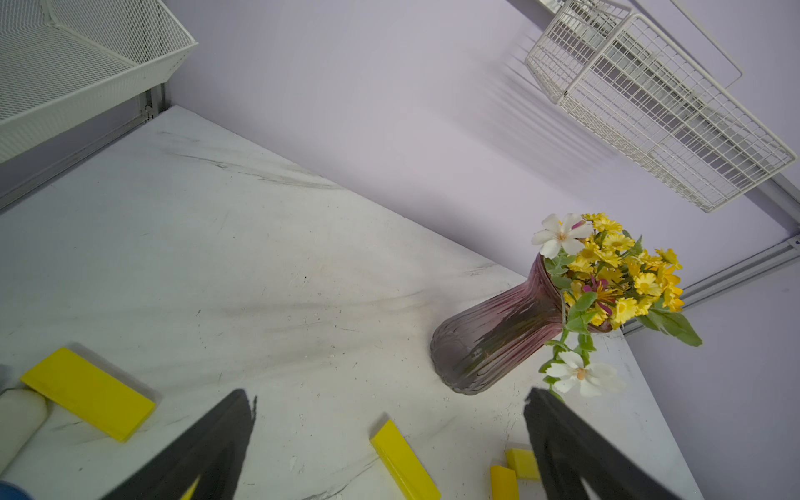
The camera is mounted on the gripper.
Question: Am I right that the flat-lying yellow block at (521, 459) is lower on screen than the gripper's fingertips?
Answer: Yes.

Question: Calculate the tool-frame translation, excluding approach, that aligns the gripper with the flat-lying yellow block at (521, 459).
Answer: In gripper coordinates, pointing the fingers straight at the flat-lying yellow block at (521, 459) calls for a shift of 178 mm right and 337 mm down.

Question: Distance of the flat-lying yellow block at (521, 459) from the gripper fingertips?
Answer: The gap from the gripper tips to the flat-lying yellow block at (521, 459) is around 413 mm.

